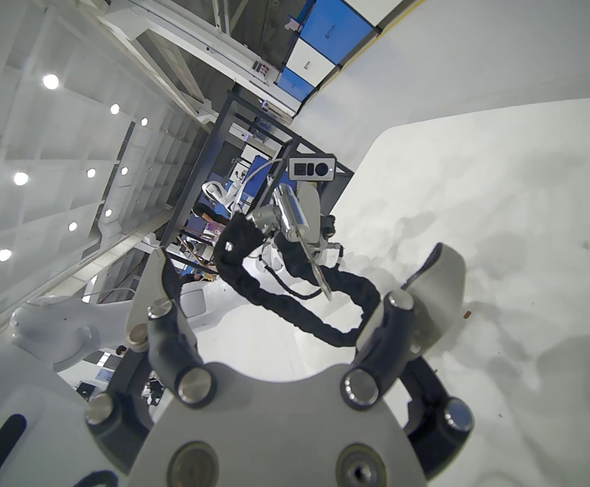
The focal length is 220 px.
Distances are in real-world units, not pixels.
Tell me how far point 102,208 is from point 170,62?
3846mm

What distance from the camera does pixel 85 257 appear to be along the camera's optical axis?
5202mm

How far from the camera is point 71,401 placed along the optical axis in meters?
0.270

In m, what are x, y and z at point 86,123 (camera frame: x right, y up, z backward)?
(-3.733, 2.069, -3.787)

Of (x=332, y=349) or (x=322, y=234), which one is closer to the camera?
(x=322, y=234)

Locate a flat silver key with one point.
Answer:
(318, 272)

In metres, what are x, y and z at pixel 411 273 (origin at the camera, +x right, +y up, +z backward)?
(0.201, -0.062, -0.353)

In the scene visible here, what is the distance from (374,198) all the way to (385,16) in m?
4.262

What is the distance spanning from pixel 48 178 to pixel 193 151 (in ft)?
13.190

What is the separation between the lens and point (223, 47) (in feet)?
13.231

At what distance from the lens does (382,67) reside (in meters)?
2.748

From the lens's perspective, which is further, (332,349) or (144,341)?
(332,349)

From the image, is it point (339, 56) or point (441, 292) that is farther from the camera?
point (339, 56)

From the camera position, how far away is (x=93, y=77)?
350.4 cm

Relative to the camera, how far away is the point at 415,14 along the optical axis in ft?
8.353

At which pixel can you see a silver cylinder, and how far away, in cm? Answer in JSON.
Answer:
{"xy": [290, 214], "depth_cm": 15.9}

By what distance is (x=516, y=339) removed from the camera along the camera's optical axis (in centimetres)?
20.5

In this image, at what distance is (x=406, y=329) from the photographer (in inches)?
2.68

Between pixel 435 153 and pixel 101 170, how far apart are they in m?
6.221
